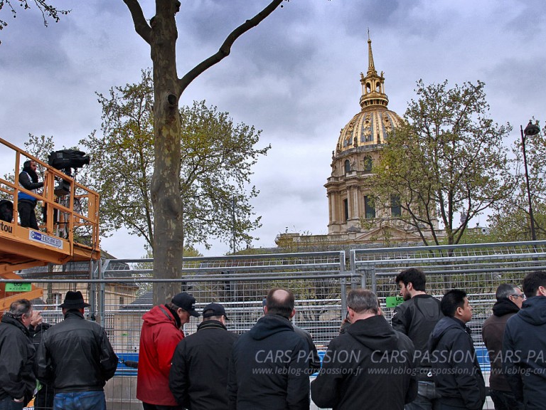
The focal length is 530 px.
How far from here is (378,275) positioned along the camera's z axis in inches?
378

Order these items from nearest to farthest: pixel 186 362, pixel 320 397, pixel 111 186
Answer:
1. pixel 320 397
2. pixel 186 362
3. pixel 111 186

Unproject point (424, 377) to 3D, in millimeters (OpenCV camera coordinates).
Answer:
(1399, 1603, 5056)

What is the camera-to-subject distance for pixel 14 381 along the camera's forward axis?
515 centimetres

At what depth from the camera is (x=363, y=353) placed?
388 cm

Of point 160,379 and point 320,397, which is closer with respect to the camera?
point 320,397

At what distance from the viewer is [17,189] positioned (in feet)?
25.3

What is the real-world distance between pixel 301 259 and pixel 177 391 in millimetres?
7532

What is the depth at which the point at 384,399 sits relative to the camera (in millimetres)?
3879

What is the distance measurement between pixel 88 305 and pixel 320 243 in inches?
1818

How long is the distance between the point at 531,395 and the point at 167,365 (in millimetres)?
3164

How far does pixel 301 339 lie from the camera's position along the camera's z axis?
4.19 metres

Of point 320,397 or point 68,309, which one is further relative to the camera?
point 68,309

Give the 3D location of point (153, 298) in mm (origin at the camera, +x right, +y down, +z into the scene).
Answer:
(-1586, 1245, 7001)

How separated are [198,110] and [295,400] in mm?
21619

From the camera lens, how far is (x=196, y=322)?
8764 mm

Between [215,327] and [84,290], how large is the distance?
5.26m

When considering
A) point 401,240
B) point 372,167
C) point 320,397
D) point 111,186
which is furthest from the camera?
point 401,240

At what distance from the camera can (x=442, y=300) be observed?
5.06 metres

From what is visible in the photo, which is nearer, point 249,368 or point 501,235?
point 249,368

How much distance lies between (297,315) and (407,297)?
164 inches

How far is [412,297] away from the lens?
5.62 metres

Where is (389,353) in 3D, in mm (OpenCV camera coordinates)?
(832, 1067, 3895)
